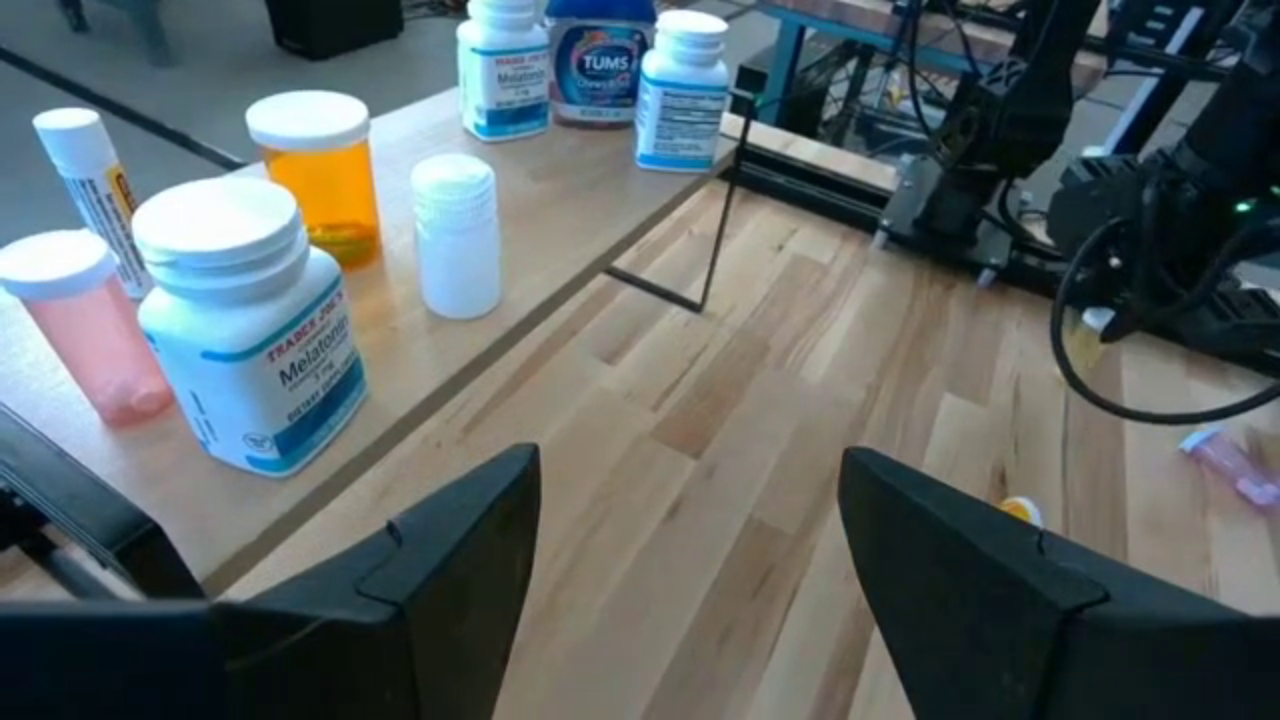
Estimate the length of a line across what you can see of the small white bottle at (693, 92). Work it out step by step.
Physical span ≈ 5.0 cm
Edges: (641, 85), (726, 97)
Apparent span = √((726 - 641)² + (97 - 85)²) = 86 px
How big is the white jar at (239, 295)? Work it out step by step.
Physical span ≈ 8.8 cm
Edges: (187, 185), (314, 454)
Apparent span = √((314 - 187)² + (454 - 185)²) = 297 px
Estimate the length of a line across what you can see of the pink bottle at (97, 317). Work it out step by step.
Physical span ≈ 2.5 cm
Edges: (55, 350), (125, 297)
Apparent span = √((125 - 55)² + (350 - 297)²) = 88 px
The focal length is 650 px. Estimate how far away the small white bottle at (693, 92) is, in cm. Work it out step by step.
Distance = focal length × physical span / apparent span = 650 × 5.0 / 86 = 37.8 cm
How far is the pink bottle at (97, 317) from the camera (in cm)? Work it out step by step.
Distance = focal length × physical span / apparent span = 650 × 2.5 / 88 = 18.5 cm
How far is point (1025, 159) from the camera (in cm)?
58.0
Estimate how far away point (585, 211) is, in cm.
35.5
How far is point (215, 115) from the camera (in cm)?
246.8
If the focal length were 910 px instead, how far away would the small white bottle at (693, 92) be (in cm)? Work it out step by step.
Distance = focal length × physical span / apparent span = 910 × 5.0 / 86 = 52.9 cm
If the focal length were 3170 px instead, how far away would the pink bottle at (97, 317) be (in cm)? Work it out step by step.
Distance = focal length × physical span / apparent span = 3170 × 2.5 / 88 = 90.1 cm
